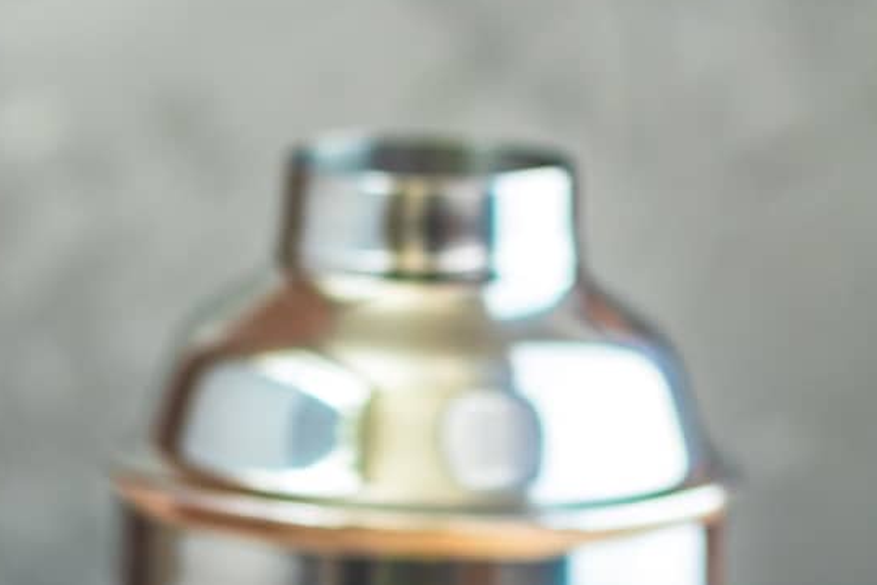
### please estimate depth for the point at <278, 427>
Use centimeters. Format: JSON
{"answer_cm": 71.4}

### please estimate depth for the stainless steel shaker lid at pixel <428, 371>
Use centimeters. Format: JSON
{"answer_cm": 70.6}

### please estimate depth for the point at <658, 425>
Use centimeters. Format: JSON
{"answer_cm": 71.7}

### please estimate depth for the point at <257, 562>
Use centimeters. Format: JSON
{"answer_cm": 71.6}

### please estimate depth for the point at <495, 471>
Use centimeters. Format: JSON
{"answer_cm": 70.5}

